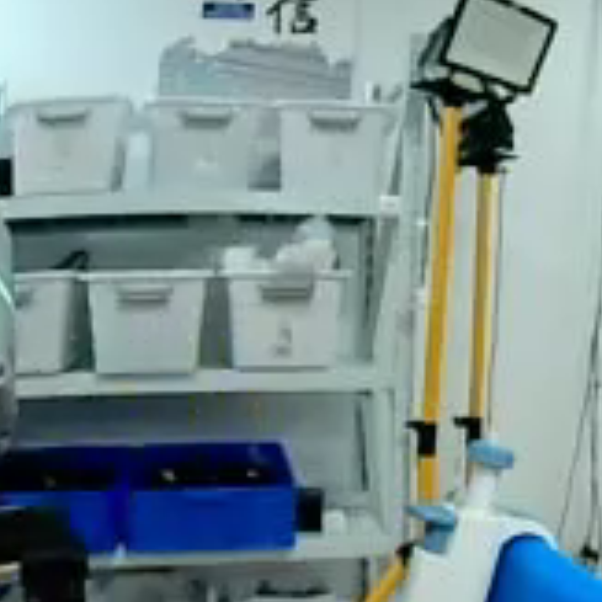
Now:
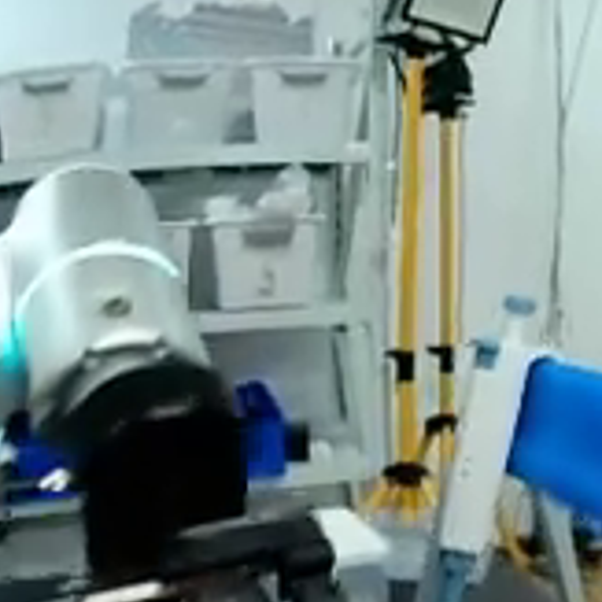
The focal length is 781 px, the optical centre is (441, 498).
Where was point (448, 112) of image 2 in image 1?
[487, 167]
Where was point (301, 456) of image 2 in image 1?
[313, 525]
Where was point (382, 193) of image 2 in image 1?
[412, 251]
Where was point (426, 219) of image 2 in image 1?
[458, 280]
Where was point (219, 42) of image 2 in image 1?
[252, 81]
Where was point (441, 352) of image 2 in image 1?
[468, 424]
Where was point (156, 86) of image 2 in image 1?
[179, 124]
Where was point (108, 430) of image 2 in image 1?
moved
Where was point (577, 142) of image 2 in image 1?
out of view
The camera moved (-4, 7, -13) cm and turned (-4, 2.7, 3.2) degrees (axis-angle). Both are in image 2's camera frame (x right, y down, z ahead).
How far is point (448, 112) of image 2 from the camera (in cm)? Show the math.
In image 1: (487, 167)
Lens distortion: too large to triangulate
Estimated depth ≈ 195.3 cm
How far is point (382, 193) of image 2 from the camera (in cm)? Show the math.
In image 1: (412, 251)
Lens distortion: too large to triangulate
Estimated depth ≈ 185.7 cm
